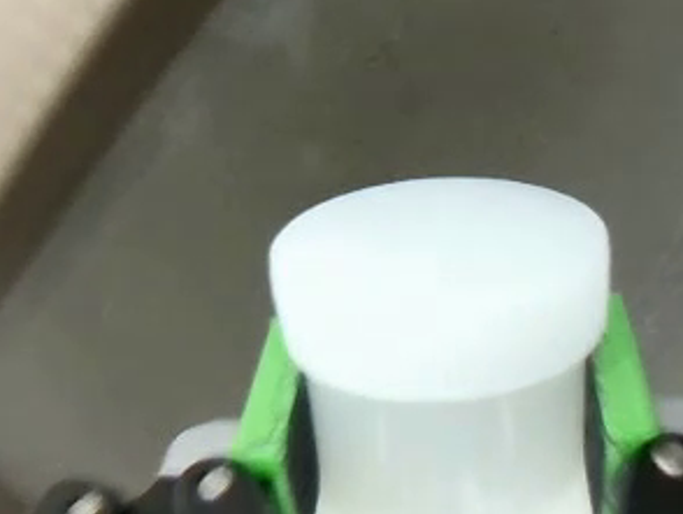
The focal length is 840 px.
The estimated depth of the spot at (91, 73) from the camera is 22.3 cm.
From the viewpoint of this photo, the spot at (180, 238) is 25.6 cm away.
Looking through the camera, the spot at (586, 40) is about 20.7 cm away.
